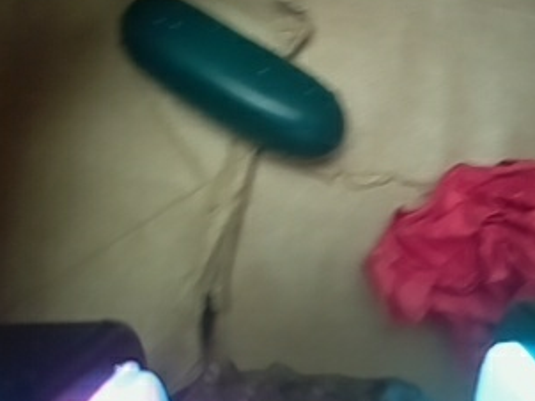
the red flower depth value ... 14.6 cm.
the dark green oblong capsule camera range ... 16.3 cm.
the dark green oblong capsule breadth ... 2.5 cm.
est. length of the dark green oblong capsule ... 7.1 cm.
